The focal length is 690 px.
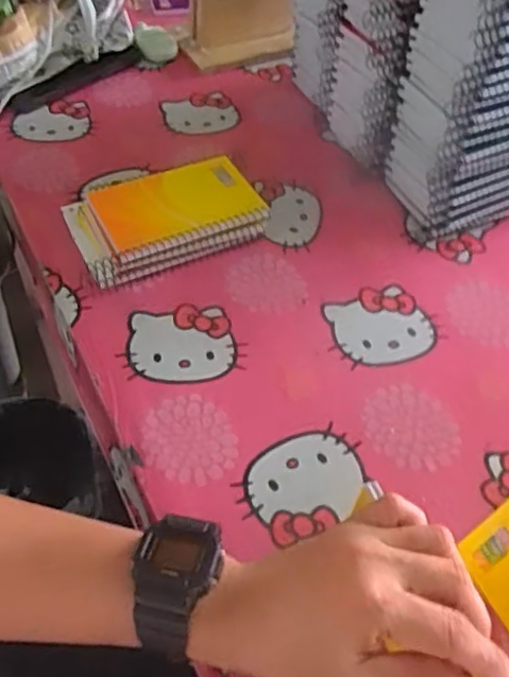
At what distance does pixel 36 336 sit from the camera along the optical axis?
4.125ft

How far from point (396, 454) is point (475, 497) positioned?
0.176ft

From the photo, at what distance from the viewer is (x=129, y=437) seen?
462 mm

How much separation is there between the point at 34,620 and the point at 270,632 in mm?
117

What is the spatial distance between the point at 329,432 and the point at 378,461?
0.036m

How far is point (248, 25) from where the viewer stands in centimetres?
77.0

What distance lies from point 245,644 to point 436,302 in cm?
32.8

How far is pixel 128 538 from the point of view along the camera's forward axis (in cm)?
35.0

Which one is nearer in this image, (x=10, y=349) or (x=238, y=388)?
(x=238, y=388)

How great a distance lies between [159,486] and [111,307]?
0.156 meters

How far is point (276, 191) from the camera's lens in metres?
0.629

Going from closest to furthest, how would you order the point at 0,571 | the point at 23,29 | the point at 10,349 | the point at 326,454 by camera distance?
the point at 0,571 < the point at 326,454 < the point at 23,29 < the point at 10,349

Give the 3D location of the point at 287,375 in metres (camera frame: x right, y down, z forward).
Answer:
(0.023, 0.026, 0.497)

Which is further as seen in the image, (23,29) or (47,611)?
(23,29)

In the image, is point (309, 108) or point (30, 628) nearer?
point (30, 628)

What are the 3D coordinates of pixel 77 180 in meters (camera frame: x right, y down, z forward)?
(-0.167, -0.148, 0.626)

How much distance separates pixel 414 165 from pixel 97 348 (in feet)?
1.068

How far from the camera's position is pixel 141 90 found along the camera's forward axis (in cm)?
72.3

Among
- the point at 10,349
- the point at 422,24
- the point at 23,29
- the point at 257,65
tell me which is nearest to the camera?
the point at 422,24

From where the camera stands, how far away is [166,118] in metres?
0.693

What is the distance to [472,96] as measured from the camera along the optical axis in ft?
1.620

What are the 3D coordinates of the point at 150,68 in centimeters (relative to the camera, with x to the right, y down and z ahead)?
(-11.8, -30.7, 75.3)

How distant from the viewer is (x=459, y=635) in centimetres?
29.7
